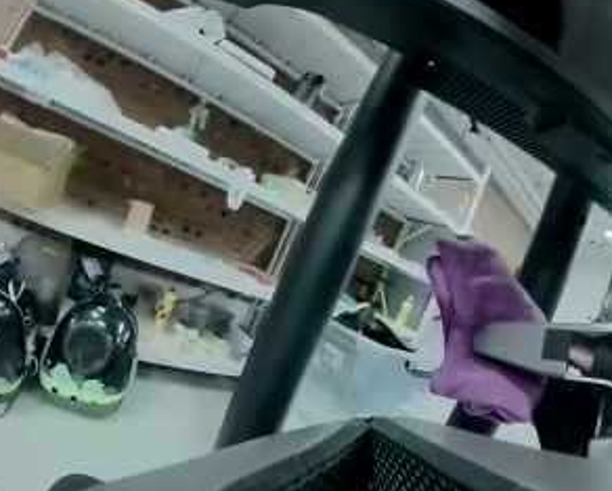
What is the Euclidean distance between the pole near <325, 242> and the cloth near <474, 286>? Use m. Number only. 0.11
I need the actual distance from the spot at <334, 191> to the spot at <508, 223>, not the on-screen one. Use m. Number only. 4.31
Estimate the true distance between the spot at <472, 152> and the spot at <489, 233>. Use m. Number only. 1.17
Is the spot at <344, 319> farther from the camera than the cloth near <474, 286>? Reply YES or NO. YES.
which of the spot at <334, 191> and the spot at <508, 223> does the camera see from farther away spot at <508, 223>
distance camera the pole near <325, 242>
Use m. Number only. 0.23
What distance is the spot at <436, 385> from the camera at? Use m. Number only. 0.20
